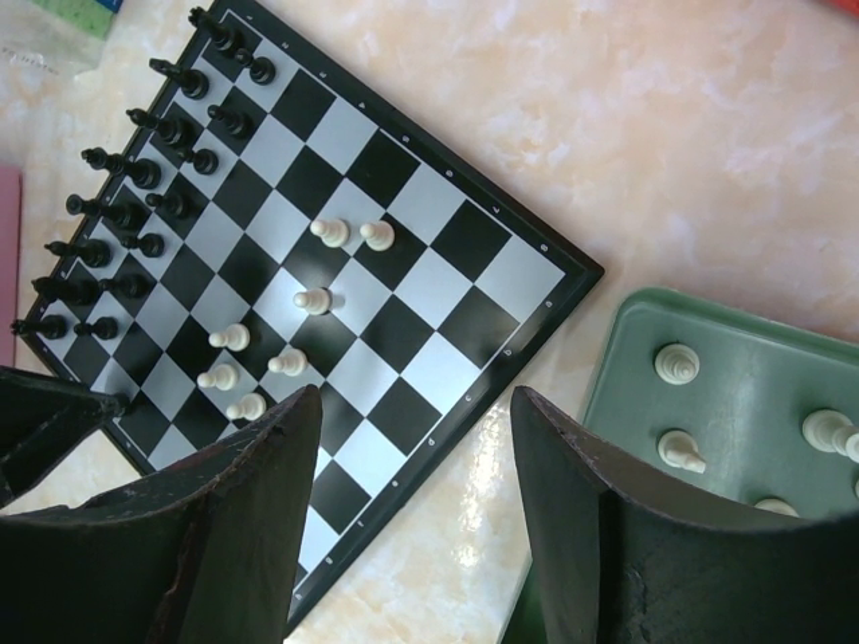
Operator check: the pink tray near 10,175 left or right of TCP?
left

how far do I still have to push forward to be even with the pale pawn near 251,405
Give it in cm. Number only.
8.2

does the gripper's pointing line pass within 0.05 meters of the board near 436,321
no

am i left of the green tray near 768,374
yes

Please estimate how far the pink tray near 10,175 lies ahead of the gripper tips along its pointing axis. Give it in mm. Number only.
248

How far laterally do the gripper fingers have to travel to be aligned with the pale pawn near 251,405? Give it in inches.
3.9 to the left

